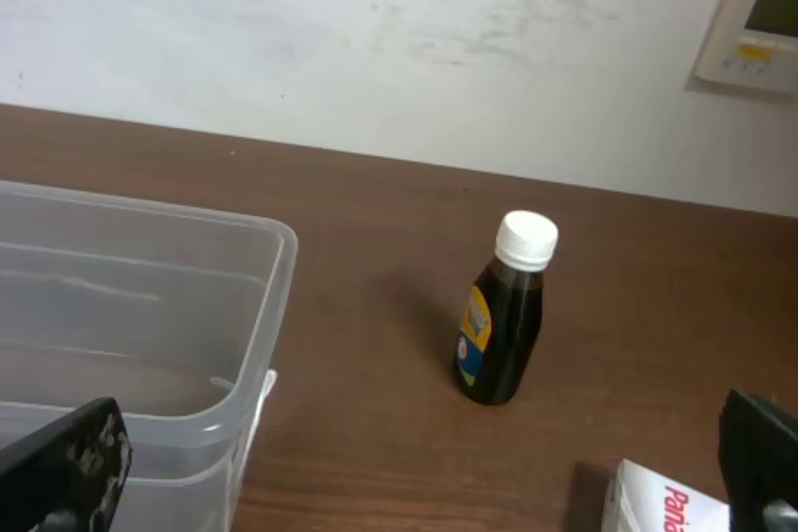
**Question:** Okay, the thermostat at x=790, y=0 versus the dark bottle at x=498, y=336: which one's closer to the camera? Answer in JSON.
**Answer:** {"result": "dark bottle"}

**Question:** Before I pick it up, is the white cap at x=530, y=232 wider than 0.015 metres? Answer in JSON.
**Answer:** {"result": true}

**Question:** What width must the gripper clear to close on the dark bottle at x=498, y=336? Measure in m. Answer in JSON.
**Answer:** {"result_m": 0.040}

